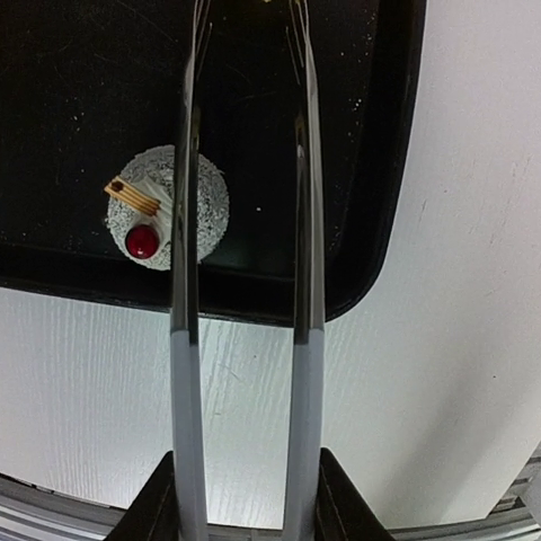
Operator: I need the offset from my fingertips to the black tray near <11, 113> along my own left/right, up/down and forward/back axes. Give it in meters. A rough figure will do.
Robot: left 0.12, then up 0.09, then forward 0.12
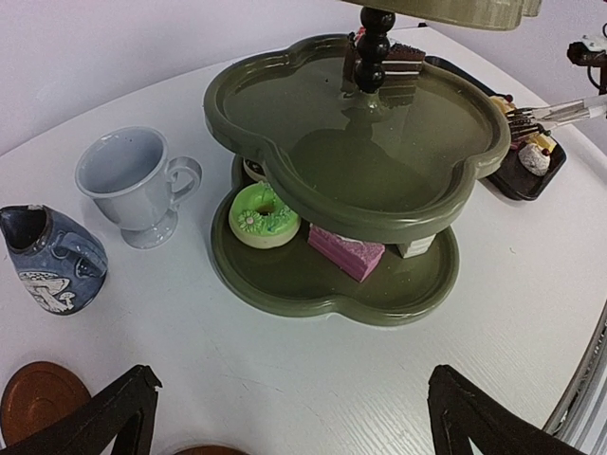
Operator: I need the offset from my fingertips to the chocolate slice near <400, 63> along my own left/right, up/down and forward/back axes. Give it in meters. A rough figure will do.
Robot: right 0.09, then up 0.11, then forward 0.23
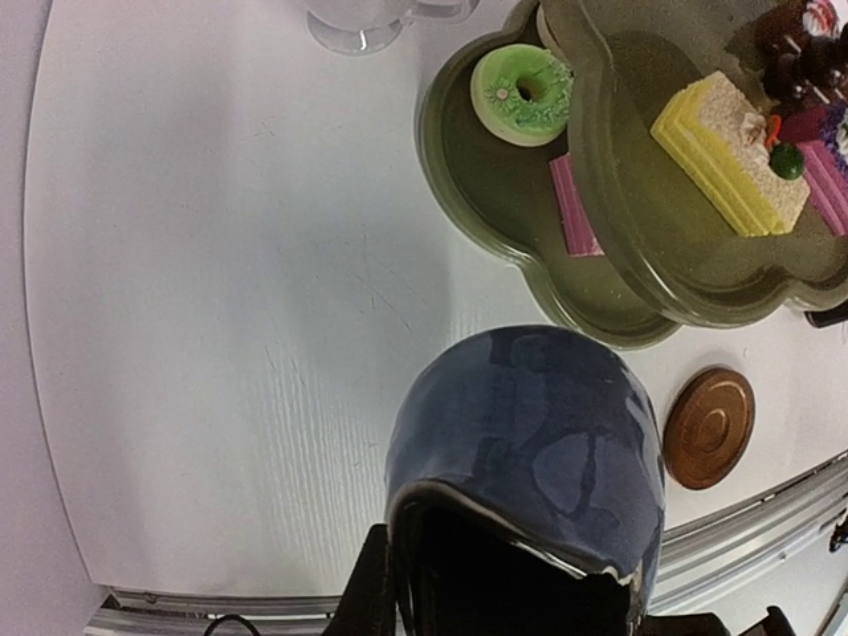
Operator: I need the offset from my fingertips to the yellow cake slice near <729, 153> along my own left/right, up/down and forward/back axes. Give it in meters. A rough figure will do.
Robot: right 0.11, then up 0.08, then forward 0.08
